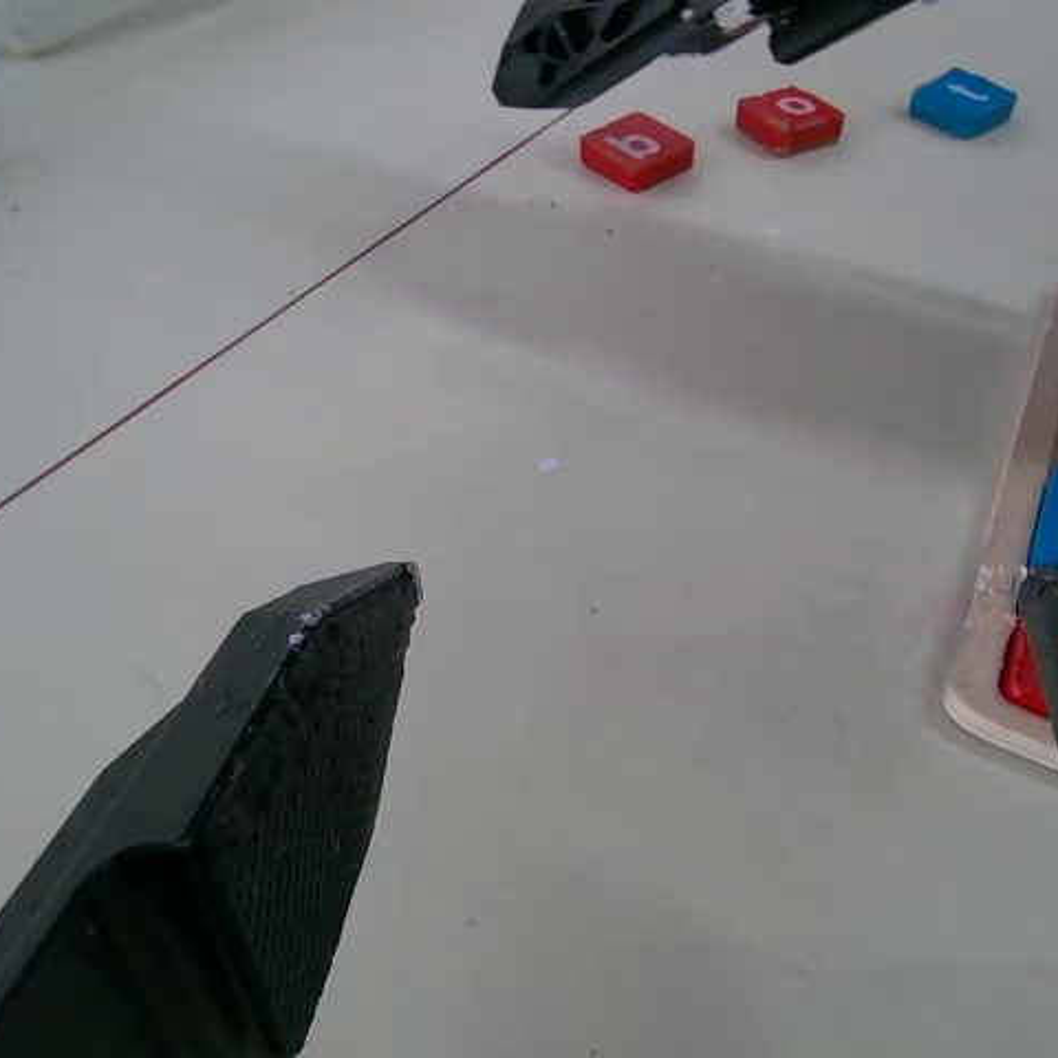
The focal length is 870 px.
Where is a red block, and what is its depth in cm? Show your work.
Pixel: (635, 153)
Opposite edges: (594, 171), (679, 133)
Apparent size = sqrt((679 - 594)^2 + (171 - 133)^2) = 93 px
Actual size ≈ 3.3 cm
Depth = focal length * actual size / apparent size = 870 * 3.3 / 93 = 30.9 cm
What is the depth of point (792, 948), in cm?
13.7
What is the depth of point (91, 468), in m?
0.20
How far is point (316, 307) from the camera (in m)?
0.24
